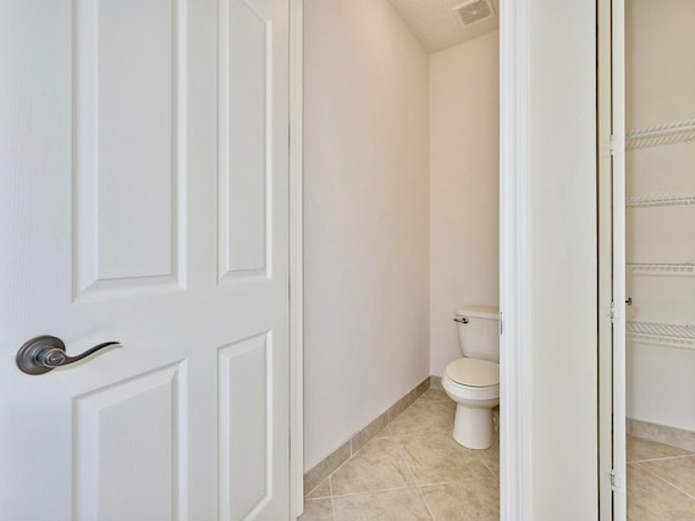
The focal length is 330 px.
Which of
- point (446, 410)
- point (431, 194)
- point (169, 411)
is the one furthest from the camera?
point (431, 194)

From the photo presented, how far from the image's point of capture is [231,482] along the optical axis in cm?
107

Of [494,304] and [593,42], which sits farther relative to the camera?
[494,304]

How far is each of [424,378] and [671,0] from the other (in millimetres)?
2692

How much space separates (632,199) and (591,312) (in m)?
0.89

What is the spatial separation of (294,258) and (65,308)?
0.81m

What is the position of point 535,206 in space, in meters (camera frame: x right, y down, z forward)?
(0.61, -0.17, 1.07)

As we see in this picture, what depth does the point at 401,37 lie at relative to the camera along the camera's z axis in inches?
92.5

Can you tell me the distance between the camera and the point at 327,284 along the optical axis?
1.69m

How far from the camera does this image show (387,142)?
7.30ft

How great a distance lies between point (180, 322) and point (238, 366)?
0.28 meters

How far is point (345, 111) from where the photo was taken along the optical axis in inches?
71.7

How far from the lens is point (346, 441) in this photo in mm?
1796

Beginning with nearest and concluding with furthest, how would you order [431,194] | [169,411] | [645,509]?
1. [169,411]
2. [645,509]
3. [431,194]

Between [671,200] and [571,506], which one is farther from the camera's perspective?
[671,200]

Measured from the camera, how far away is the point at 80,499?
719mm

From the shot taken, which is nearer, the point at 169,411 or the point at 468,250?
the point at 169,411

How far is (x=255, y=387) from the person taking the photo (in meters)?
1.18

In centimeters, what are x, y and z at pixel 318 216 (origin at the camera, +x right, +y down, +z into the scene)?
(-14, -21, 163)

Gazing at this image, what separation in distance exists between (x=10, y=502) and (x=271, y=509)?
0.85m

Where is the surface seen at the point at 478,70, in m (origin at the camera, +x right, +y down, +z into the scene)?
(1.00, -1.45, 2.53)

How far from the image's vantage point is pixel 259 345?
1.21m

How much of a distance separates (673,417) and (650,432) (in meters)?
0.14
